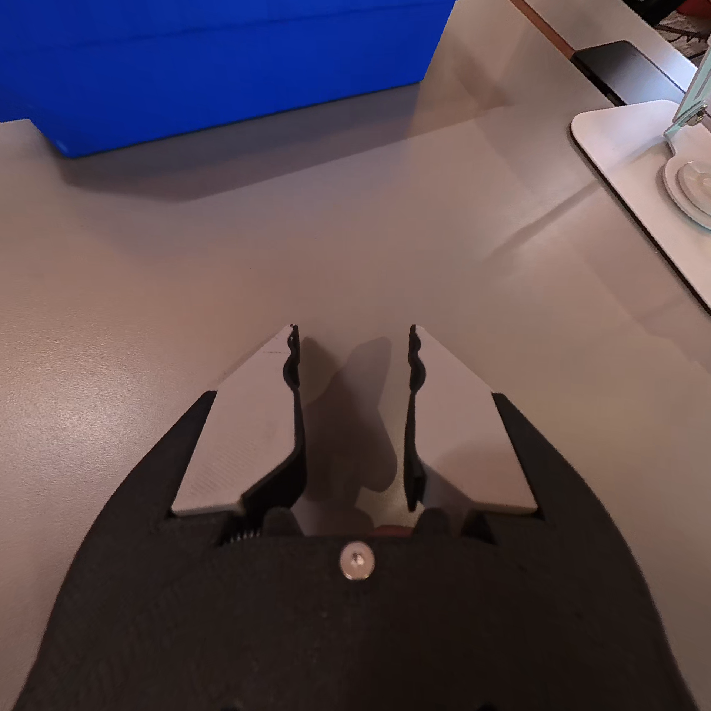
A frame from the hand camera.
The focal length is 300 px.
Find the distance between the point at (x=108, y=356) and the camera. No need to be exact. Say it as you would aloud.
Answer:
fourteen centimetres
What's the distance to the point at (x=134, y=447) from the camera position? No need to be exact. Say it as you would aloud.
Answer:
thirteen centimetres
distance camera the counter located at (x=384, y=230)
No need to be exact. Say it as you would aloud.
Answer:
twenty centimetres
